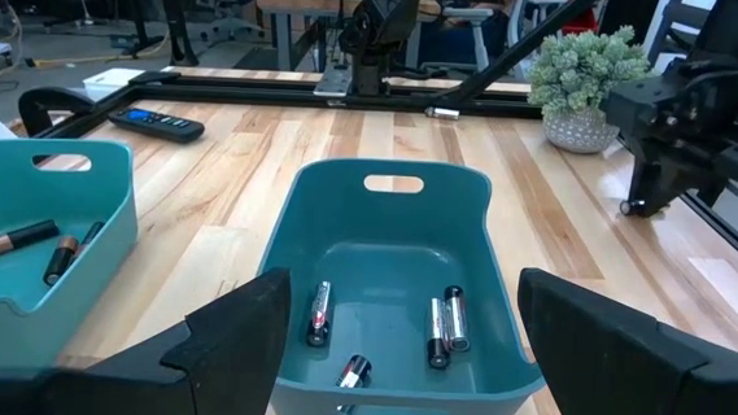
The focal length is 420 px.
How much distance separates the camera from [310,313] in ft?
0.969

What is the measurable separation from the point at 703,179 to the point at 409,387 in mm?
311

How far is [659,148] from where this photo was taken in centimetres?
38.2

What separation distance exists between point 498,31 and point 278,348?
252.9cm

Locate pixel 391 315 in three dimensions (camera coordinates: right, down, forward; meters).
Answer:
(0.016, 0.078, 0.299)

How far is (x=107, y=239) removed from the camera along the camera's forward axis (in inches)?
11.80

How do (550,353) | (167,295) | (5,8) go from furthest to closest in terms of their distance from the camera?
(5,8) → (167,295) → (550,353)

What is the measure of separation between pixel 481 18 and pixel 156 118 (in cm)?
202.4

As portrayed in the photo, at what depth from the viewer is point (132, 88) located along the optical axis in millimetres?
655

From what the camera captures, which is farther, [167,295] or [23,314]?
[167,295]

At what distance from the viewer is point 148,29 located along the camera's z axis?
439.8 cm

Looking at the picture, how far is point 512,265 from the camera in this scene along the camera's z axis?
35.6 cm

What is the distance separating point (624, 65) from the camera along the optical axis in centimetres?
47.6

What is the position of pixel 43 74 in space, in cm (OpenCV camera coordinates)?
(-268.3, -109.4, 344.4)

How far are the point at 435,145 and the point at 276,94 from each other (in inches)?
10.75

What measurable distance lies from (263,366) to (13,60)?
465.8cm

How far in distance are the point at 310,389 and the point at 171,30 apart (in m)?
3.878

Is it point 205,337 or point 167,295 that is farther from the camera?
point 167,295

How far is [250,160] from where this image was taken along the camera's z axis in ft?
1.652

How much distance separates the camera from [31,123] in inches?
22.17

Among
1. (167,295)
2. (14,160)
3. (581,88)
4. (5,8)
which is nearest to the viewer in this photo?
(167,295)

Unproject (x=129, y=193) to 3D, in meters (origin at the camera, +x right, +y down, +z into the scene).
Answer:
(-0.188, -0.011, 0.326)

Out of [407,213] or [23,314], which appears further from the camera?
[407,213]
